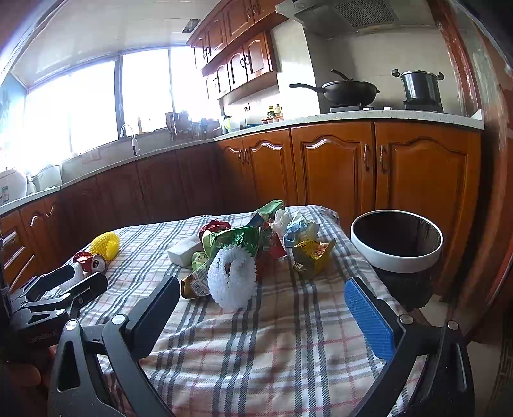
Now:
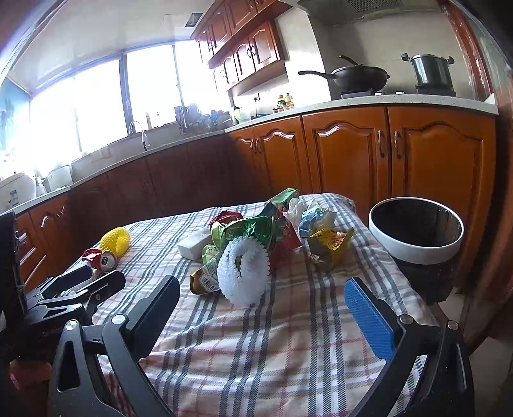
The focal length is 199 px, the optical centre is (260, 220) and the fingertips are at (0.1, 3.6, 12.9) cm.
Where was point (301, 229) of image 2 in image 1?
[286, 239]
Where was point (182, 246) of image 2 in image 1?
[172, 252]
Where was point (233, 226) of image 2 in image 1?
[223, 235]
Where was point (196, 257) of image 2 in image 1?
[185, 263]
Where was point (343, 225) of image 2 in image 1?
[326, 236]
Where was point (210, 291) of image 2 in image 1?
[200, 295]
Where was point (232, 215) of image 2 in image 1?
[221, 224]
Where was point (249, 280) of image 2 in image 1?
[237, 286]
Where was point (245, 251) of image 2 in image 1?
[234, 259]
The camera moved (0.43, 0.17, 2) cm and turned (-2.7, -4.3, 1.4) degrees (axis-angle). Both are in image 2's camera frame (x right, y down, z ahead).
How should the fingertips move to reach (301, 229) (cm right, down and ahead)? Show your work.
Match in image 1: (286, 239)
Lens distortion: small
With the camera's turn undone = (286, 239) rotated by (2.7, 4.3, -1.4) degrees = (302, 229)
Disparity in x = 302 - 301 = 1 px, too small to triangulate
Depth ≈ 34.2 cm
Right of the camera ≈ 7.2 cm
Down from the camera ≈ 1.6 cm
From the fingertips = (right, down, depth) - fingertips = (7.2, 1.6, 34.2) - (0.1, 3.6, 12.9) = (7.1, -2.0, 21.3) cm
Would the fingertips close on that exact spot? no
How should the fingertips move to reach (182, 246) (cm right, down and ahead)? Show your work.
Match in image 1: (172, 252)
Lens distortion: small
With the camera's turn undone = (172, 252) rotated by (2.7, 4.3, -1.4) degrees = (190, 244)
Disparity in x = 190 - 182 = 8 px, too small to triangulate
Depth ≈ 34.8 cm
Right of the camera ≈ -14.6 cm
Down from the camera ≈ 4.9 cm
From the fingertips = (right, down, depth) - fingertips = (-14.6, 4.9, 34.8) - (0.1, 3.6, 12.9) = (-14.7, 1.3, 21.9) cm
Would the fingertips close on that exact spot? no
